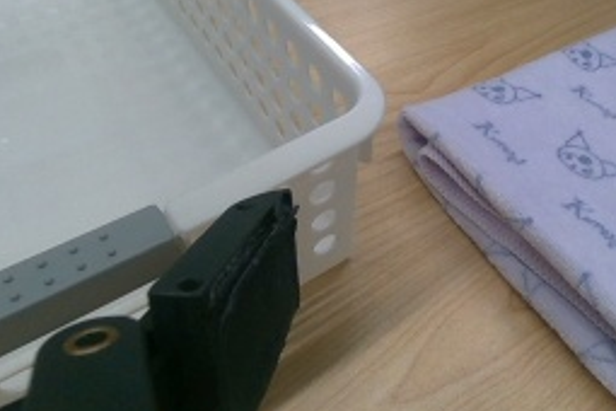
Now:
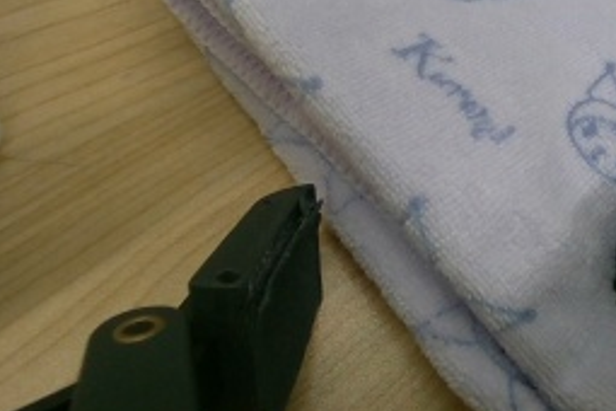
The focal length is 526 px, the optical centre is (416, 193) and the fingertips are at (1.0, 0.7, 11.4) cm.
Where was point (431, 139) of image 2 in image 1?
[588, 247]
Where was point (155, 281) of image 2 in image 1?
[425, 341]
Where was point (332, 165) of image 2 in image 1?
[527, 265]
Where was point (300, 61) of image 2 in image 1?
[521, 210]
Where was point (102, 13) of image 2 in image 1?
[379, 180]
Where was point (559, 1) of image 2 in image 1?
out of view
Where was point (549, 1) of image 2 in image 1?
out of view
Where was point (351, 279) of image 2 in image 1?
[539, 329]
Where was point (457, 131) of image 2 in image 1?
[601, 244]
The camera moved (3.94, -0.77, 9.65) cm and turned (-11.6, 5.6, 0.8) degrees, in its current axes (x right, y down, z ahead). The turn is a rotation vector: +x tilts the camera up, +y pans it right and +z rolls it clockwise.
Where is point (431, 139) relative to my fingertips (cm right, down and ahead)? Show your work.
In image 1: (588, 247)
Lens distortion: small
With the camera's turn undone = (588, 247) rotated by (11.6, -5.6, -0.8) degrees = (533, 138)
Shift in x = 533 - 431 = 102 px
Pixels from centre = 533 - 416 = 117 px
Depth = (focal length * move right - pixels from centre * move ahead) / shift = (526 * 3.94 - 117 * 9.65) / 102 = (2072.44 - 1129.05) / 102 = 943.39 / 102 = 9.2 cm
Right of the camera = (x - centre x) * depth / focal length = (431 - 416) * 9.2 / 526 = 0.3 cm
Down from the camera = (y - centre y) * depth / focal length = (139 - 193) * 9.2 / 526 = -0.9 cm
Offset = (right, down, depth) - fingertips = (0.3, -0.9, 9.2) - (1.0, 0.7, 11.4) = (-0.7, -1.6, -2.2) cm
Between the fingers? no
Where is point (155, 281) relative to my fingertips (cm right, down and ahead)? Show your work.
In image 1: (425, 341)
Lens distortion: small
With the camera's turn undone = (425, 341) rotated by (11.6, -5.6, -0.8) degrees = (375, 231)
Shift in x = 375 - 155 = 220 px
Pixels from centre = 375 - 416 = -41 px
Depth = (focal length * move right - pixels from centre * move ahead) / shift = (526 * 3.94 - (-41) * 9.65) / 220 = (2072.44 - (-395.65)) / 220 = 2468.09 / 220 = 11.2 cm
Right of the camera = (x - centre x) * depth / focal length = (155 - 416) * 11.2 / 526 = -5.6 cm
Down from the camera = (y - centre y) * depth / focal length = (281 - 193) * 11.2 / 526 = 1.9 cm
Offset = (right, down, depth) - fingertips = (-5.6, 1.9, 11.2) - (1.0, 0.7, 11.4) = (-6.6, 1.2, -0.2) cm
Between the fingers? no
